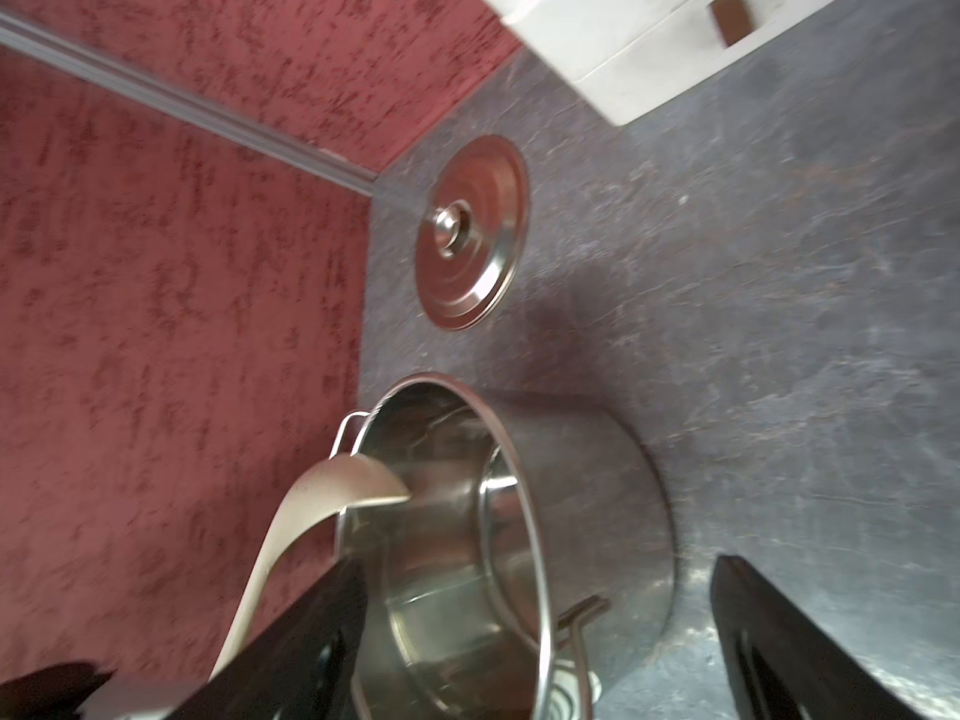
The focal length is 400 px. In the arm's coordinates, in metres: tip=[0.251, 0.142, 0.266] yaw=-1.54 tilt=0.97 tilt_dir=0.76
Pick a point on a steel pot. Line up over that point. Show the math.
Steel pot: pixel (518, 566)
Where the gripper would land: (800, 491)
Gap right in the picture: about -0.270 m
Gap up in the picture: about -0.093 m
Picture right, in the arm's axes = (cos(yaw), sin(yaw)) = (cos(-1.54), sin(-1.54)) = (0.031, -1.000)
Picture up, in the arm's axes = (-sin(yaw), cos(yaw)) = (1.000, 0.031)
Move = gap right * picture right + gap up * picture up = -0.270 * (0.031, -1.000) + (-0.093) * (1.000, 0.031) = (-0.101, 0.267) m
Goal = tip + move = (0.251, 0.142) + (-0.101, 0.267) = (0.150, 0.409) m
Length of the move = sqrt((-0.101)^2 + 0.267^2) = 0.285 m
Lined up to begin with (within 0.02 m)? 0.285 >= 0.02, so no
